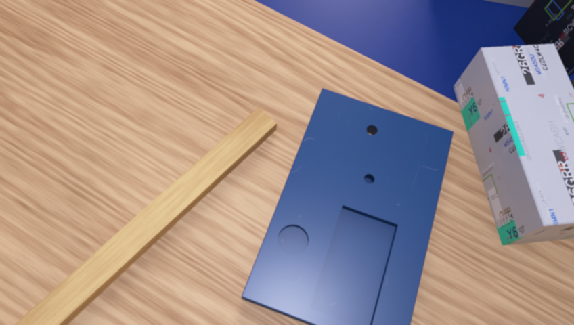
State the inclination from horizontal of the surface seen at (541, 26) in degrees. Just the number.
90
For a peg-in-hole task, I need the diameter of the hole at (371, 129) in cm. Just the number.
0.8
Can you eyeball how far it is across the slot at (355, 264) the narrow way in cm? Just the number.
3.6
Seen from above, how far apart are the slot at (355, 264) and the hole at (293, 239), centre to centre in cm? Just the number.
4.0
